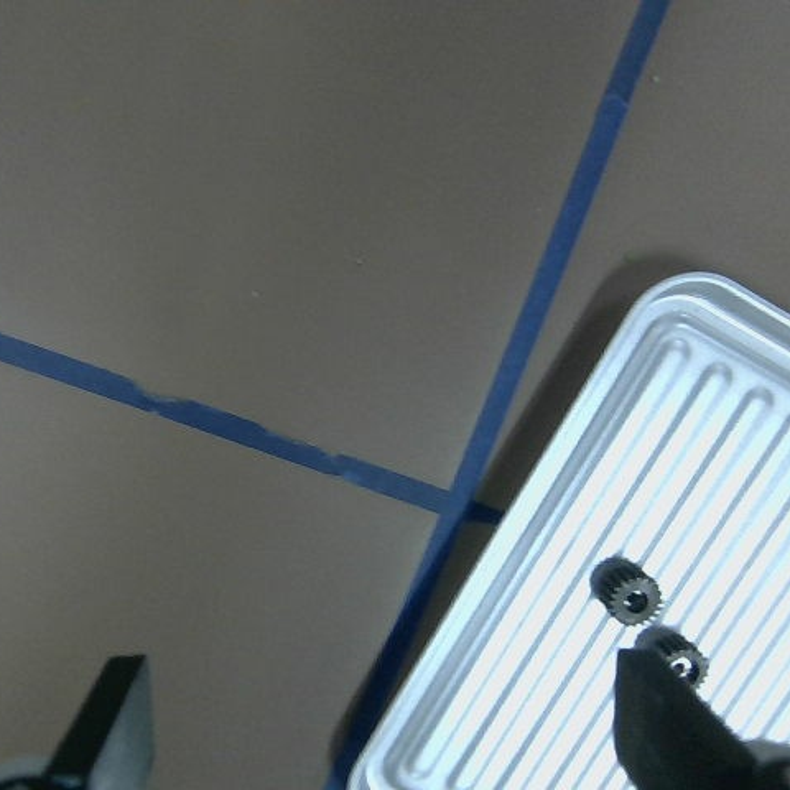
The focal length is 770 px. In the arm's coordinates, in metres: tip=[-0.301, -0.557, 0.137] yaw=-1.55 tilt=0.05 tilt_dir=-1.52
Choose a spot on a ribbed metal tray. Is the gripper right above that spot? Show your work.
Ribbed metal tray: at (692, 461)
Where the gripper would land: (335, 504)
Offset right in the image ~ 0.140 m
Offset up in the image ~ 0.013 m
Image right, in the arm's axes = (cos(yaw), sin(yaw)) = (cos(-1.55), sin(-1.55)) = (0.021, -1.000)
Image up, in the arm's axes = (-sin(yaw), cos(yaw)) = (1.000, 0.021)
Move = offset right * image right + offset up * image up = 0.140 * (0.021, -1.000) + 0.013 * (1.000, 0.021) = (0.016, -0.140) m
New position = tip + move = (-0.301, -0.557) + (0.016, -0.140) = (-0.285, -0.697) m
Length of the move = sqrt(0.016**2 + (-0.140)**2) = 0.141 m
Lined up (within 0.02 m)? 0.141 >= 0.02, so no
